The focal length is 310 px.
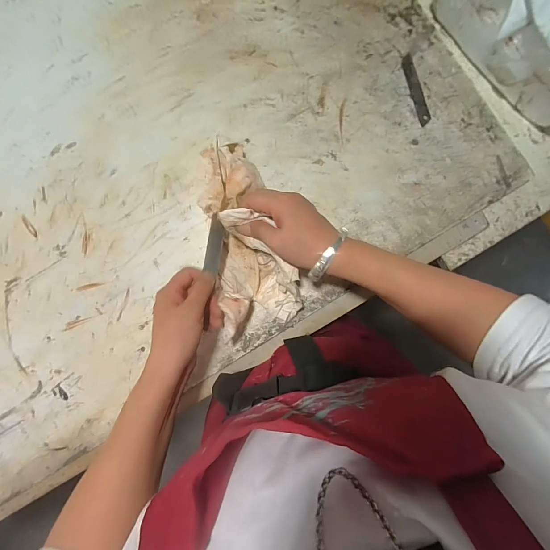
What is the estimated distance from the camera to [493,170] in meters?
0.42

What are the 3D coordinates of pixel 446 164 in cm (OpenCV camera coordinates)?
(23.0, -14.8, 41.9)

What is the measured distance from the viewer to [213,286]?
0.36 meters

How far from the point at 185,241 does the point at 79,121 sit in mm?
224

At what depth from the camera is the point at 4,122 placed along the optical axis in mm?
431

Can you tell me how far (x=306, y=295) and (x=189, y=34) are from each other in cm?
39.7

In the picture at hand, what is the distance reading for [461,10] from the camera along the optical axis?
41.1cm

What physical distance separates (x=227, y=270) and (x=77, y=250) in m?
0.21

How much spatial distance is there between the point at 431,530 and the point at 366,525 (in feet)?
0.09

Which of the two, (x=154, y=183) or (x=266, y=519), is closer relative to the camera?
(x=266, y=519)

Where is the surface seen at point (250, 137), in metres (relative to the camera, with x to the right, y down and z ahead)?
(-0.034, -0.188, 0.427)

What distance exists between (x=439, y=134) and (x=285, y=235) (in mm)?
281

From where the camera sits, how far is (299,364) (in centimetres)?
31.1

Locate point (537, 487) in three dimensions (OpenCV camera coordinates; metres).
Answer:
(0.119, 0.097, 0.142)

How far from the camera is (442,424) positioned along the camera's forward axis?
0.17 meters

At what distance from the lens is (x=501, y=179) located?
0.42m

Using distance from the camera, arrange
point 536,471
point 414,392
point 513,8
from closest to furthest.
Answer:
1. point 536,471
2. point 414,392
3. point 513,8

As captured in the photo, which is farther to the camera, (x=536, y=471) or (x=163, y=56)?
(x=163, y=56)

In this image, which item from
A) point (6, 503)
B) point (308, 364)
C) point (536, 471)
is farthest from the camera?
point (6, 503)

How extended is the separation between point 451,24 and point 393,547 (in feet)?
1.93

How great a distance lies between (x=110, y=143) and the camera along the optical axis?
42.7cm

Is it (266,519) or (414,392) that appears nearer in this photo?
(266,519)

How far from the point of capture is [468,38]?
1.406 feet
